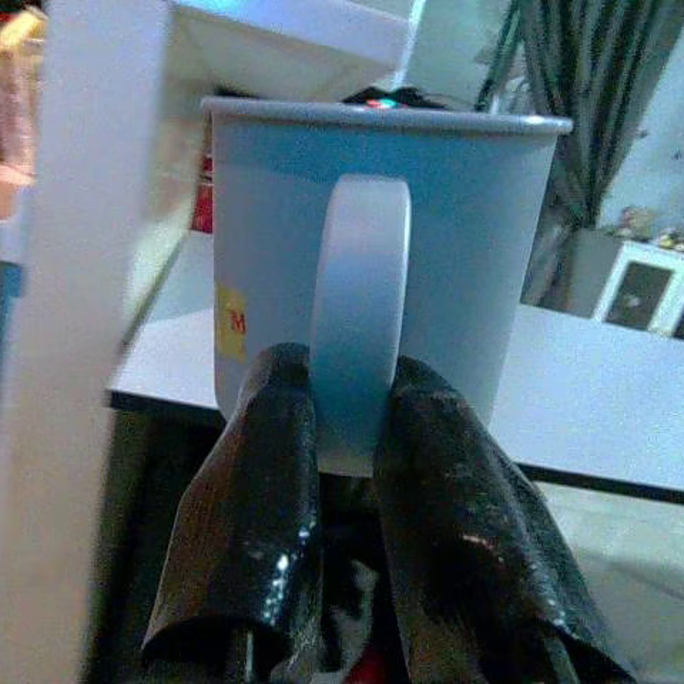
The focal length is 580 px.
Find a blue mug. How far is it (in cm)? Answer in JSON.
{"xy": [379, 271], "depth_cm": 8.2}
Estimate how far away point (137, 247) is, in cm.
48.8
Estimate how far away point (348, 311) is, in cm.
8.1
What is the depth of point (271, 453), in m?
0.07
